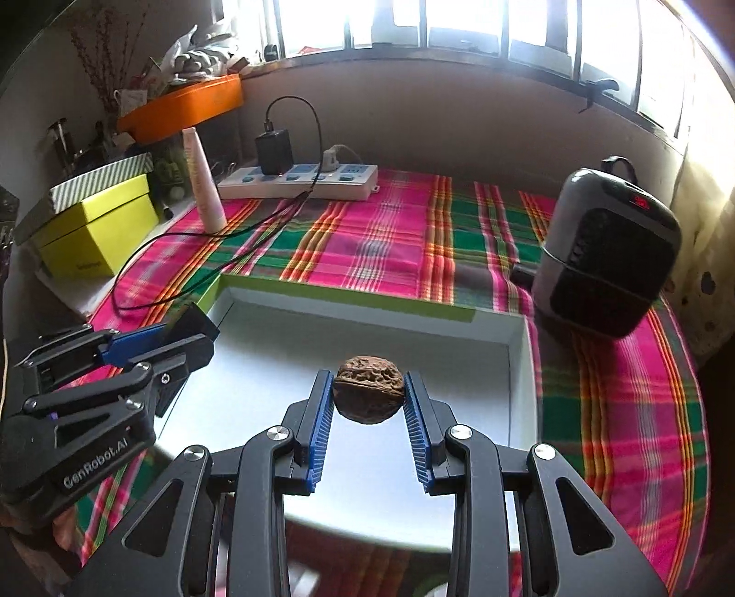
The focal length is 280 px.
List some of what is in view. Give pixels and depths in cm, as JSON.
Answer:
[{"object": "walnut", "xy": [369, 392], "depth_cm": 10.6}]

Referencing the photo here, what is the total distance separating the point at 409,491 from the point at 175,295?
0.272m

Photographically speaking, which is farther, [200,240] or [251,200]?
[251,200]

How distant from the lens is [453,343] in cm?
19.8

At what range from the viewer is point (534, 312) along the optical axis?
8.50 inches

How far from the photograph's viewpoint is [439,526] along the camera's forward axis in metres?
0.119

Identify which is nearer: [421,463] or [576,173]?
[421,463]

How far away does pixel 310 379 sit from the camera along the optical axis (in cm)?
18.7

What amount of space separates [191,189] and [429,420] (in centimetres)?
56.1

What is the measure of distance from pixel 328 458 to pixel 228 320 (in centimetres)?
14.3

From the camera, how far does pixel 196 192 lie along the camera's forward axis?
11.23 inches

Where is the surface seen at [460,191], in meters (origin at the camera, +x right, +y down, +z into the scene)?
(0.138, -0.169, 0.370)

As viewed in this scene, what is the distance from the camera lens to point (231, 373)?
0.191m

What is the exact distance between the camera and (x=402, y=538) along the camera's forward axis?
0.382ft

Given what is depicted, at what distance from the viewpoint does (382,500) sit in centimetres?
13.3

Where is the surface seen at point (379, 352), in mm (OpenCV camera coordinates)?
(10, 31, 198)

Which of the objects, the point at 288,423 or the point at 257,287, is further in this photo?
the point at 257,287

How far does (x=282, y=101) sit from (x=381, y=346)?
522mm
